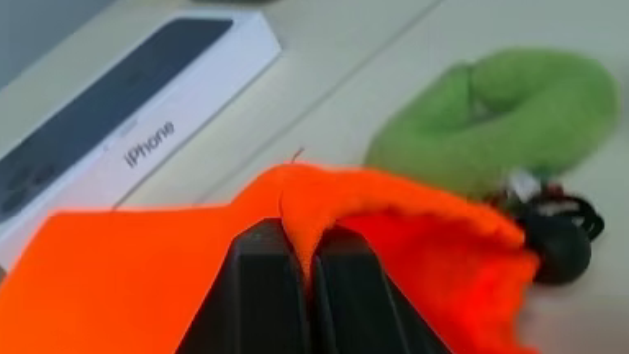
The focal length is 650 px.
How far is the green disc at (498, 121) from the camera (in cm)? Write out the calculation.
Actual span ≈ 7.2 cm
Endpoints: (366, 158), (617, 89)
Span in the image = √((617 − 366)² + (158 − 89)²) = 260 px
Depth = focal length × actual span / span in the image = 650 × 7.2 / 260 = 18.0 cm
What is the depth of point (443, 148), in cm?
18.2
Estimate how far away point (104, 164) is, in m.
0.298
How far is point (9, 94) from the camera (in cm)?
56.3
